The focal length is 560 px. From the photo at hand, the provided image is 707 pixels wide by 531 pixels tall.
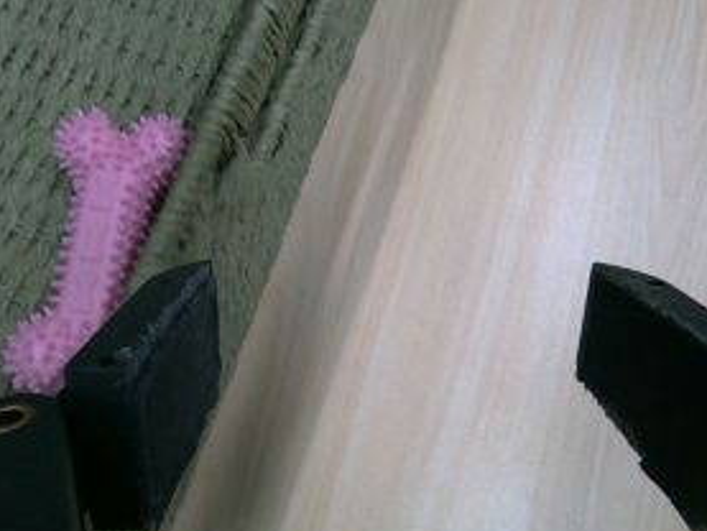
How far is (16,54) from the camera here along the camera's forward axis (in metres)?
0.260

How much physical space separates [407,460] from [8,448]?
0.193 m

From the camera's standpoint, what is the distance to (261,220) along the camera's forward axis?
0.202 metres

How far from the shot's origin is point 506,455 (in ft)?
0.772

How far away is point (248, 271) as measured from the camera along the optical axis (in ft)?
0.672

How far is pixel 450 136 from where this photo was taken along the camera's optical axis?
268mm

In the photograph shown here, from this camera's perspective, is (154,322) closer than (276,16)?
Yes

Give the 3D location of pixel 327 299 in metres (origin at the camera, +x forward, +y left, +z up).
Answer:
(0.246, 0.011, -0.015)

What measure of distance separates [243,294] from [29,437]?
14.8 centimetres

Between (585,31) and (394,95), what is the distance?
0.357 feet

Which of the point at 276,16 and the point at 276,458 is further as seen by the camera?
the point at 276,458

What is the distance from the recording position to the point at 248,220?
0.603ft

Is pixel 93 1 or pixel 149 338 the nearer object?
pixel 149 338

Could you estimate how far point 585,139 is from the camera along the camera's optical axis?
272 mm

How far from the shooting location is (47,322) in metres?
0.217

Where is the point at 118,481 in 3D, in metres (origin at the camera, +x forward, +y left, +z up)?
(0.070, 0.030, -0.027)

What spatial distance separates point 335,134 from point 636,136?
0.150 m
